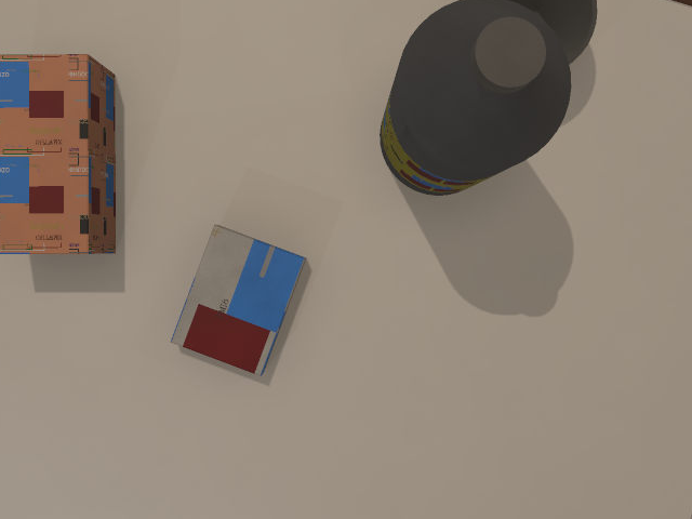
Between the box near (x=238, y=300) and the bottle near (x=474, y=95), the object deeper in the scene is the box.
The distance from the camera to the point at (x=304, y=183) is 72.2 cm.
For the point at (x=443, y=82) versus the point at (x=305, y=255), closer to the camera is the point at (x=443, y=82).
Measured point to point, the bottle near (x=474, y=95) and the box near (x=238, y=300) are 30.7 cm apart.
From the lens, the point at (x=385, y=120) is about 62.2 cm away.
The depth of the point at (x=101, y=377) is 72.4 cm.
